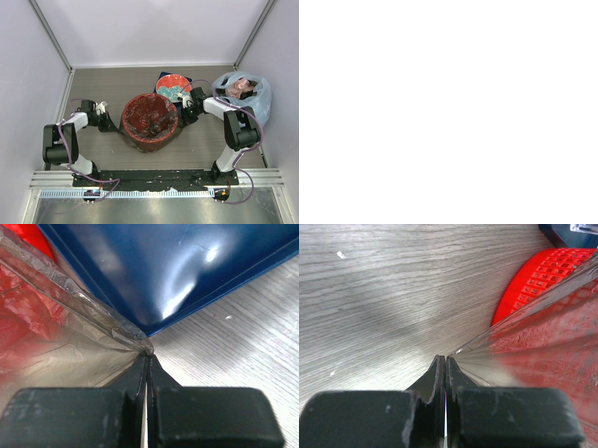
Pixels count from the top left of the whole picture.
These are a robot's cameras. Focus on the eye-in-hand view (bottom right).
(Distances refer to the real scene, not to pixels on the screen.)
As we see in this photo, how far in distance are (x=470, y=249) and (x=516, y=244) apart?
0.227 feet

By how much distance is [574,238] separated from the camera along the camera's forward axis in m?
0.275

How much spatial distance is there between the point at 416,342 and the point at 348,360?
54 millimetres

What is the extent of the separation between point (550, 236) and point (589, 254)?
51 millimetres

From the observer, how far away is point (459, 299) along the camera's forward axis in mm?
167

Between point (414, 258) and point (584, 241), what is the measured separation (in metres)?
0.327

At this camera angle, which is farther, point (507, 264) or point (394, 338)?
point (507, 264)

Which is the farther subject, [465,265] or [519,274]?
[519,274]

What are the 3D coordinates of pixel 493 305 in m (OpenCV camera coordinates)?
(0.052, -0.035, 0.213)

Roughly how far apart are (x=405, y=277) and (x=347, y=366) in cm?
7.0

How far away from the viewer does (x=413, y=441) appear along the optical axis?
1.35 inches

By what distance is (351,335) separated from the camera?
0.115m

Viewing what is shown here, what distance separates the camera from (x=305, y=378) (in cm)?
10.8

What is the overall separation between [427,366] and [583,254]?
0.650 ft

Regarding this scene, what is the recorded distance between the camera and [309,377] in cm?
10.9

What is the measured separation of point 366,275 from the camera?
104 millimetres

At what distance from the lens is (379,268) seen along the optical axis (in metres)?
0.108

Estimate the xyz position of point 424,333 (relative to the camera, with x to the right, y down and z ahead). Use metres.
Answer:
(-0.021, -0.002, 0.157)

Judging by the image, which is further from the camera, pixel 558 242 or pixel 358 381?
pixel 558 242

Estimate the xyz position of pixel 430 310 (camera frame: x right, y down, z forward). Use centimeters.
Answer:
(-1.5, -2.1, 15.0)

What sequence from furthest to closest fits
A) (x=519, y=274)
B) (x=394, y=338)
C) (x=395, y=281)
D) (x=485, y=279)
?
(x=519, y=274) > (x=485, y=279) > (x=394, y=338) > (x=395, y=281)

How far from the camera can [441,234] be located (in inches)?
4.91

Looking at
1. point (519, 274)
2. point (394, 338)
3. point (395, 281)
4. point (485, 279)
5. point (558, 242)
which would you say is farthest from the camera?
point (558, 242)
